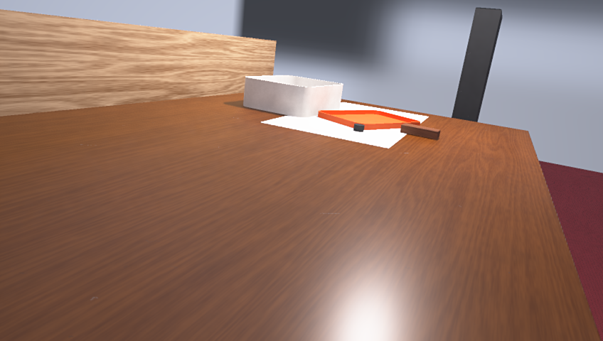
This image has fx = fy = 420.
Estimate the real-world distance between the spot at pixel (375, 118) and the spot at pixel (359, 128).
0.21 m.
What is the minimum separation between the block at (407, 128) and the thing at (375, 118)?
0.02 m.
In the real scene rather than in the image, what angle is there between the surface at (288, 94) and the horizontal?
90°.
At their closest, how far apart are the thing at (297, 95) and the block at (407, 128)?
0.22 m.
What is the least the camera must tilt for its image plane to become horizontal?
73°.
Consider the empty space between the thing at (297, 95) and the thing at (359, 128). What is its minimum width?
0.14 m.
